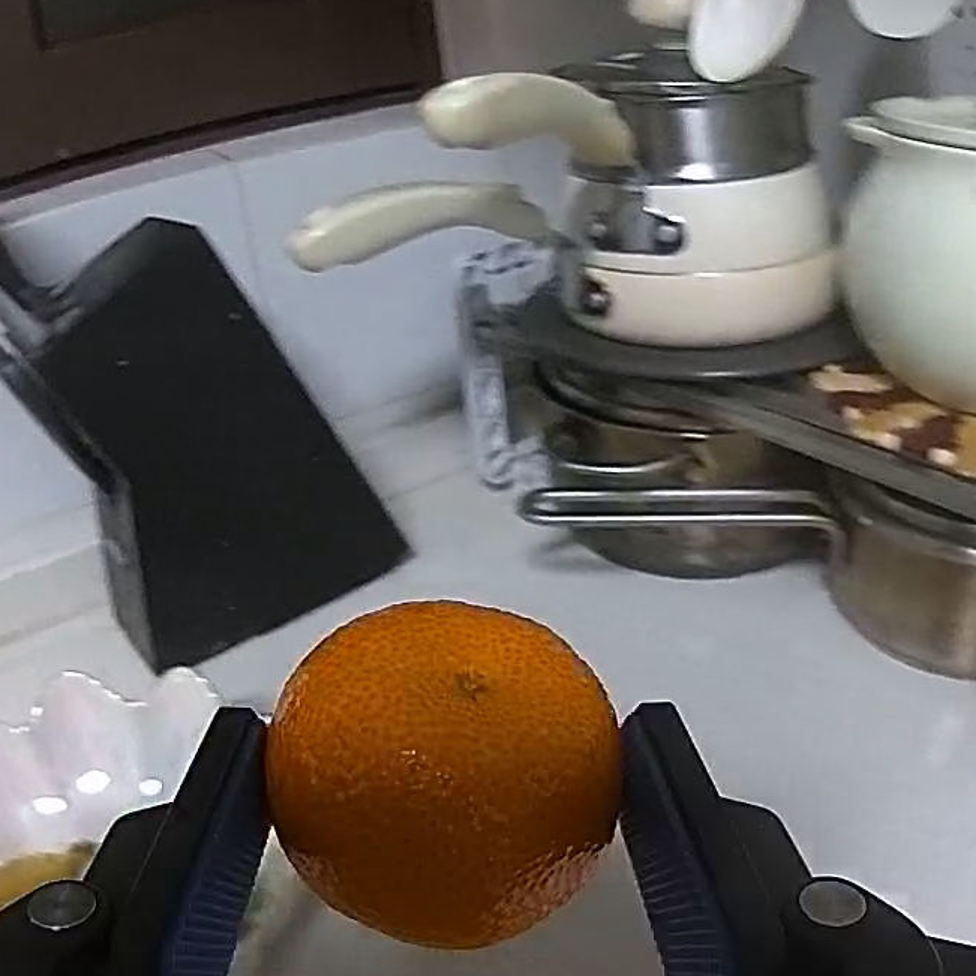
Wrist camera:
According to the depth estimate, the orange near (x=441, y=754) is 0.102 m from the camera.
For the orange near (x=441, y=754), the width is 0.043 m.
